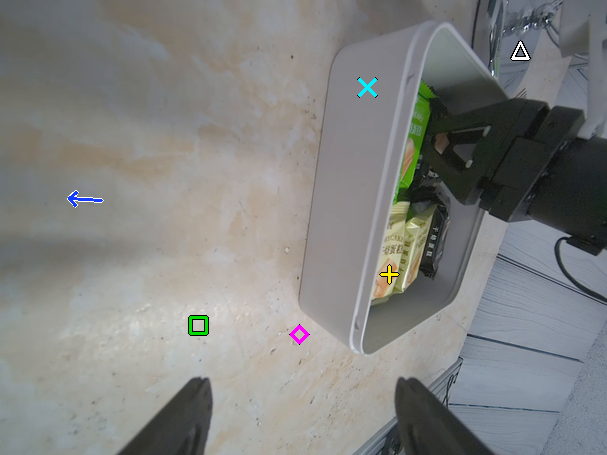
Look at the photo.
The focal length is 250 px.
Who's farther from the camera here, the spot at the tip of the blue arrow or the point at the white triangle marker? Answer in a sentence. The point at the white triangle marker is farther.
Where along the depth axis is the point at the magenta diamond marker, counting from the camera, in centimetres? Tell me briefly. 20.9 cm or so.
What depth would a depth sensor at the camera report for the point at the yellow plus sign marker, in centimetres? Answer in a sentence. I'd say 21.0 cm.
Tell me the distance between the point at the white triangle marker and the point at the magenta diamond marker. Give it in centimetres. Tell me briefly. Roughly 37.5 cm in a straight line.
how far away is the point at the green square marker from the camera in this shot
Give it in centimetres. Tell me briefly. Approximately 14.4 cm.
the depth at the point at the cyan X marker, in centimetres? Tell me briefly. Close to 13.9 cm.
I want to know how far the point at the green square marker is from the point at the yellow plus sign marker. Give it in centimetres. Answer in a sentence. That's roughly 14.8 cm.
